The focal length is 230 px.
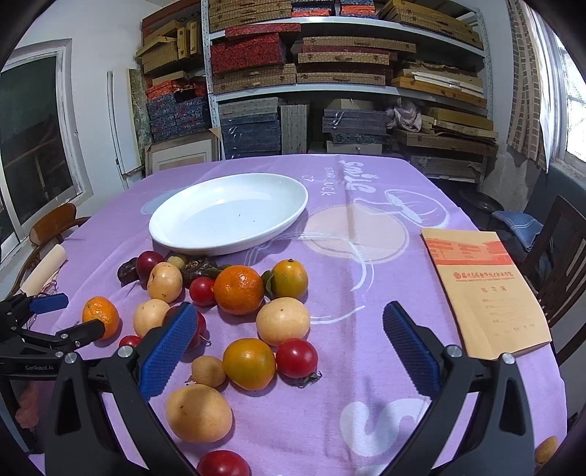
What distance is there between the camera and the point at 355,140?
1.23m

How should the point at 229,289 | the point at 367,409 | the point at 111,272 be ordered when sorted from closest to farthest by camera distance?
the point at 367,409 → the point at 229,289 → the point at 111,272

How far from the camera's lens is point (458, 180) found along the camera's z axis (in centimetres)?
112.6

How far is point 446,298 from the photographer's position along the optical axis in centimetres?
19.2

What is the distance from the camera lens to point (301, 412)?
0.409ft

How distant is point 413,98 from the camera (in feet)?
3.61

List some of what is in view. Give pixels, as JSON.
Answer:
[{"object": "envelope", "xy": [483, 293]}, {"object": "red tomato", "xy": [222, 464]}, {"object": "plum", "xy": [201, 321]}]

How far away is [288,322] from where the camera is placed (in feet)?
0.54

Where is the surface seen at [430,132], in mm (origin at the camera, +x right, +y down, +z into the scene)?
(844, -645, 1034)

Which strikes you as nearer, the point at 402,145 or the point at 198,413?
the point at 198,413

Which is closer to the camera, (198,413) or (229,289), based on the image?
(198,413)

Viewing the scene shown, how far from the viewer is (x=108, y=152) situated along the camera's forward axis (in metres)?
1.06

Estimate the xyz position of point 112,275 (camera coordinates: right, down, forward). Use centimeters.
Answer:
(-26.3, 5.1, 25.6)

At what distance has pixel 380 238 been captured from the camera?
289 mm

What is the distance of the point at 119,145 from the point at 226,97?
83.8 cm

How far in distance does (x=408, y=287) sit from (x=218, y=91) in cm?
148.7

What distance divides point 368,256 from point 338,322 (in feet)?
0.34

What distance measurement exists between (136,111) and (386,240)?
1843 mm
